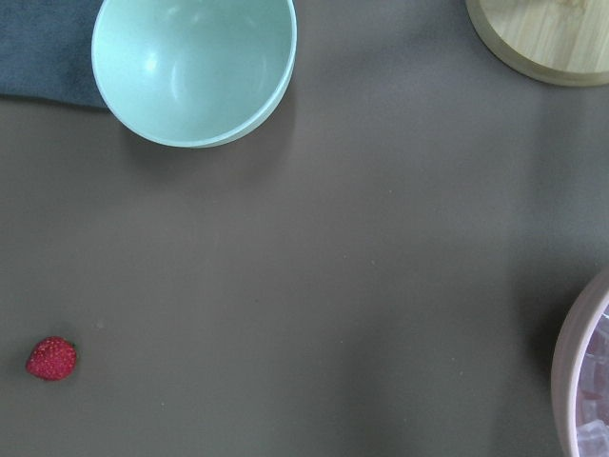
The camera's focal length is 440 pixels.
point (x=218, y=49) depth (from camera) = 33 cm
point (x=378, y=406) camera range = 30 cm
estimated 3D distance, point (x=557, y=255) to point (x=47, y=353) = 36 cm
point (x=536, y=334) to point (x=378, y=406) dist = 12 cm
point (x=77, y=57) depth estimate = 34 cm
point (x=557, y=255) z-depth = 29 cm
